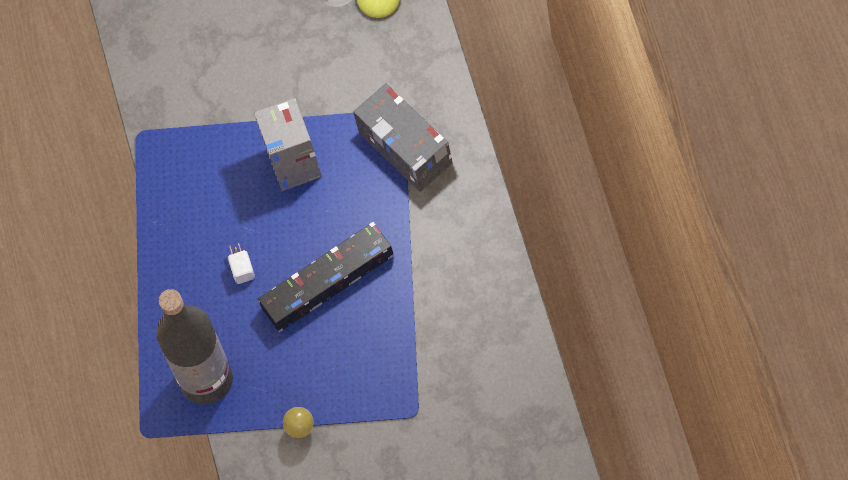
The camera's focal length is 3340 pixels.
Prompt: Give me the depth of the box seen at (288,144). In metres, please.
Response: about 4.64 metres

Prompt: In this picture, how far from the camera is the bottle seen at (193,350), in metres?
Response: about 4.46 metres

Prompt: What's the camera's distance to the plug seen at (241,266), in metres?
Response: about 4.68 metres

